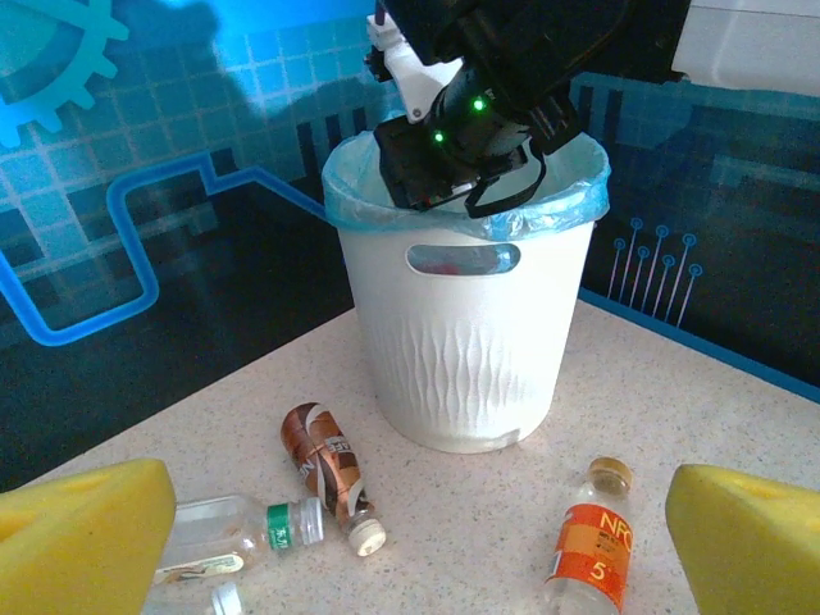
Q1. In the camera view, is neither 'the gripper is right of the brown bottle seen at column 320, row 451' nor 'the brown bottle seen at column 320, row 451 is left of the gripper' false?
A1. Yes.

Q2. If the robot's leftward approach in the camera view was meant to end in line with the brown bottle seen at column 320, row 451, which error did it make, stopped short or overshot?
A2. Stopped short.

